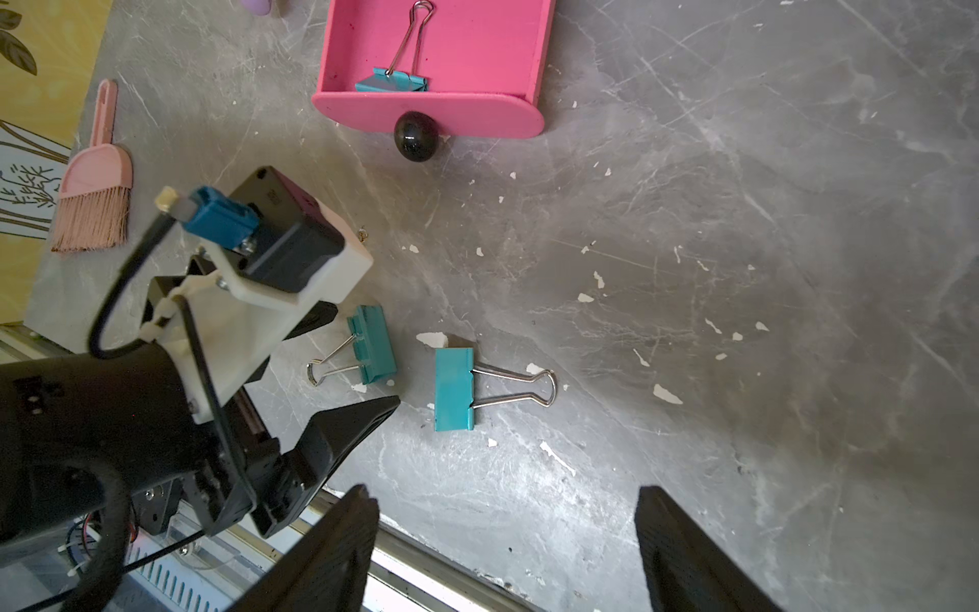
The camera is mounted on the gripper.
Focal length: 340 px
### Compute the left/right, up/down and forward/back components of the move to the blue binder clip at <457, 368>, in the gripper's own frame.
3.0 cm to the left, 4.9 cm down and 12.7 cm forward

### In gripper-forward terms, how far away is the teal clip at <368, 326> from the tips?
16.0 cm

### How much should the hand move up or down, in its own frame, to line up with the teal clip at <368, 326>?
3.8 cm down

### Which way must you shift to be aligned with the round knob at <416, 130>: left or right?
left

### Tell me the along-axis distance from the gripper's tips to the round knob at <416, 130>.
19.7 cm

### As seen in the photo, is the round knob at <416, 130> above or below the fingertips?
above

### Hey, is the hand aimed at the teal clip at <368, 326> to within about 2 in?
nope

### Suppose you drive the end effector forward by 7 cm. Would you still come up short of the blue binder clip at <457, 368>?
yep

